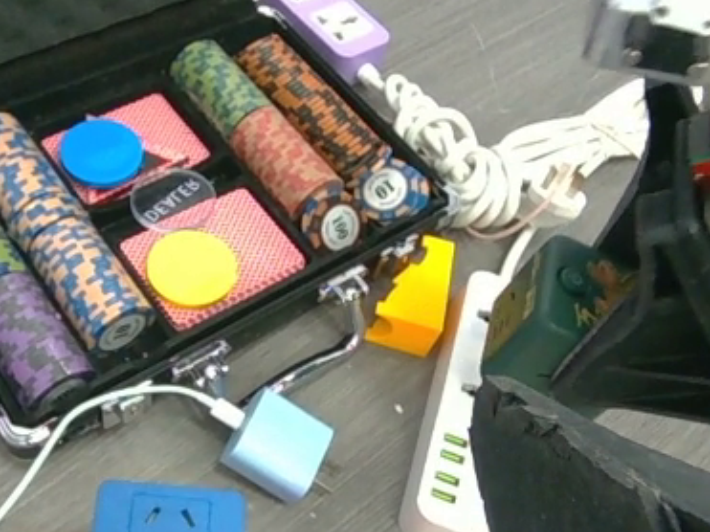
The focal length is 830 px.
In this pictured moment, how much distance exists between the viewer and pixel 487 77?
0.647 metres

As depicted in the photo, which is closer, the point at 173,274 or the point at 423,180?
the point at 173,274

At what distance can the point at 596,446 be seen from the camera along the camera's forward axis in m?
0.109

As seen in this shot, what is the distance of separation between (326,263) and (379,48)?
0.669 ft

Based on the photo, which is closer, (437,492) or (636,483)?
(636,483)

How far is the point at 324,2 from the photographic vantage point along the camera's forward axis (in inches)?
23.81

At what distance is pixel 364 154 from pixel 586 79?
0.805 feet

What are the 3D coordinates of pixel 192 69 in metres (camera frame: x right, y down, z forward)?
(-0.105, -0.125, 0.523)

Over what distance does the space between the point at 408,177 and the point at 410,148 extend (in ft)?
0.070

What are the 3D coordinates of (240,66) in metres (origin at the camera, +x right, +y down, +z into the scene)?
(-0.078, -0.134, 0.552)

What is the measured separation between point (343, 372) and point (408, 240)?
0.086 meters

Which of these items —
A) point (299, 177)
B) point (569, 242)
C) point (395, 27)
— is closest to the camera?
point (569, 242)

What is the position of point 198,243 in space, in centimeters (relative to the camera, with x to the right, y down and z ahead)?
(-9.0, -1.2, 46.3)

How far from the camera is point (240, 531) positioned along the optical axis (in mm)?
319

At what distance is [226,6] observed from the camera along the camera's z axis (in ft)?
1.854

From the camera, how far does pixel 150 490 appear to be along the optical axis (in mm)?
318

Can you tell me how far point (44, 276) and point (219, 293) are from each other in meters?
0.093

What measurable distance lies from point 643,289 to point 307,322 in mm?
228

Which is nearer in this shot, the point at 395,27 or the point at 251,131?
the point at 251,131

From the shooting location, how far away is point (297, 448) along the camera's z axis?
1.333ft

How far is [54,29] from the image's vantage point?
50.0 centimetres

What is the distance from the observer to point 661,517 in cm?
8.9

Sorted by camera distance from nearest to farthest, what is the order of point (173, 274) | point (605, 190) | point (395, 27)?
point (173, 274) → point (605, 190) → point (395, 27)
